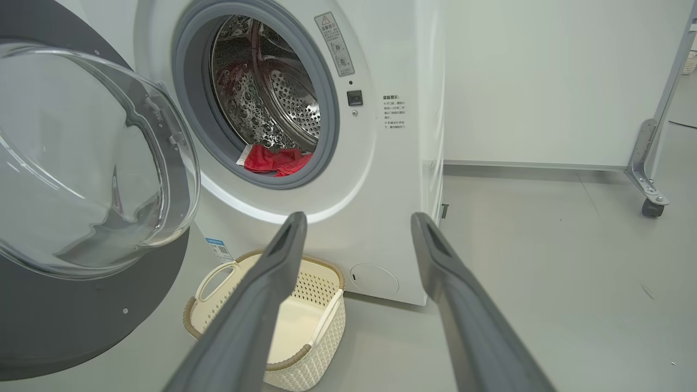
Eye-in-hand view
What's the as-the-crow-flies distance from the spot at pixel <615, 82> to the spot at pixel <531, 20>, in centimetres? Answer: Close to 27.7 centimetres.
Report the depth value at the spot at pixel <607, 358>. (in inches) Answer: The camera is 17.2 inches from the spot at pixel <607, 358>.
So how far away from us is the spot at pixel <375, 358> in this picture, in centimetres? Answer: The camera is 51.3 centimetres from the spot at pixel <375, 358>.
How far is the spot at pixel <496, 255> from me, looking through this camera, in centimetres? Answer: Estimated at 67.7 centimetres.
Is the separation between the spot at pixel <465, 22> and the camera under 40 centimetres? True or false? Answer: False.
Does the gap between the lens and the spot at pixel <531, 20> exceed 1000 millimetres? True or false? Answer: False.
